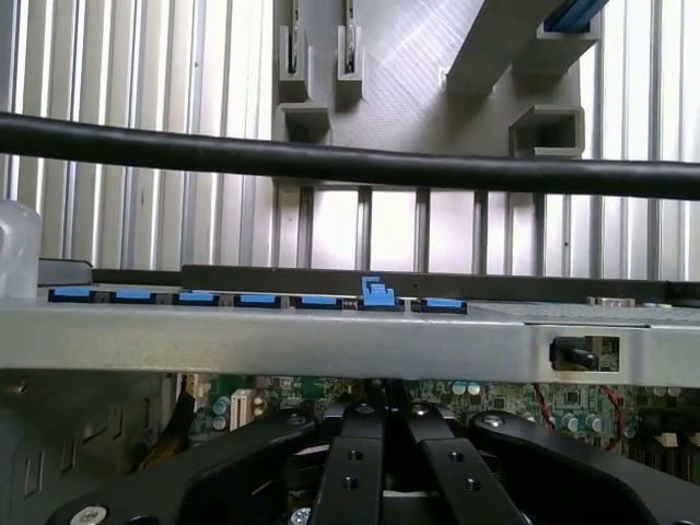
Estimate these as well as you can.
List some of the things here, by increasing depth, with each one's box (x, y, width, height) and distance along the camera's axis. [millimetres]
blue plastic clip: [52, 288, 39, 10]; 136 mm
blue plastic clip: [115, 290, 37, 10]; 137 mm
blue plastic clip: [238, 294, 39, 10]; 139 mm
blue plastic clip: [178, 292, 37, 10]; 139 mm
blue plastic clip: [301, 296, 37, 10]; 141 mm
blue plastic clip: [425, 298, 40, 10]; 142 mm
blue plastic clip: [362, 277, 34, 29]; 155 mm
black cable: [135, 374, 60, 97]; 203 mm
gray metal bracket: [447, 0, 115, 95]; 218 mm
gray metal bracket: [513, 15, 89, 60]; 263 mm
gray metal bracket: [279, 25, 34, 77]; 263 mm
green circuit board: [190, 375, 491, 71]; 267 mm
gray metal bracket: [336, 26, 28, 82]; 268 mm
gray metal bracket: [509, 104, 76, 55]; 274 mm

